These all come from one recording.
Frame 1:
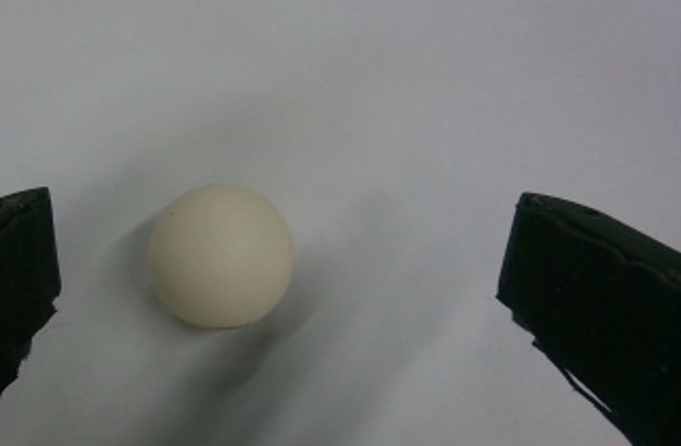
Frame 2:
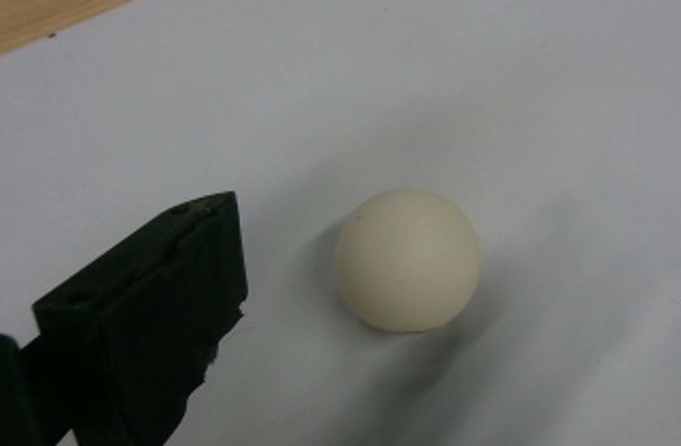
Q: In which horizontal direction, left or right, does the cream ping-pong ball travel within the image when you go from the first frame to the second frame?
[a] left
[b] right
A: b
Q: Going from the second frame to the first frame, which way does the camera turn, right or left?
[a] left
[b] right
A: b
